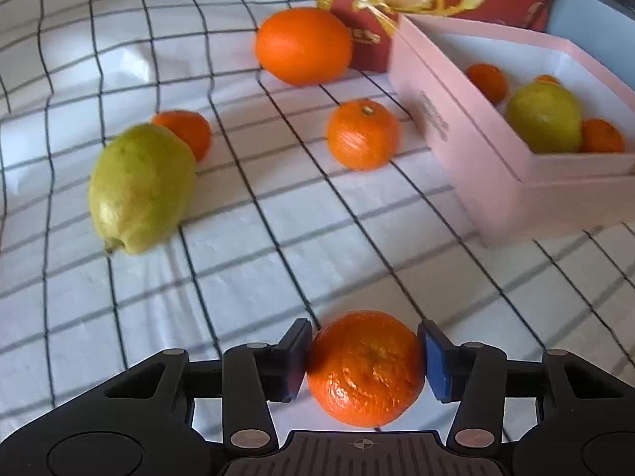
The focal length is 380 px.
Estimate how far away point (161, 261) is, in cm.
18.4
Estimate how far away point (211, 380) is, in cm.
8.5
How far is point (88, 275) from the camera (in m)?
0.172
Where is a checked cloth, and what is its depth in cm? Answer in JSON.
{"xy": [259, 206], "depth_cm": 21.6}
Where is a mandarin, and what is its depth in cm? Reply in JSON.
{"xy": [366, 369], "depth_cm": 11.4}
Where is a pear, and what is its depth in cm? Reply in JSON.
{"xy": [142, 188], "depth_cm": 15.7}
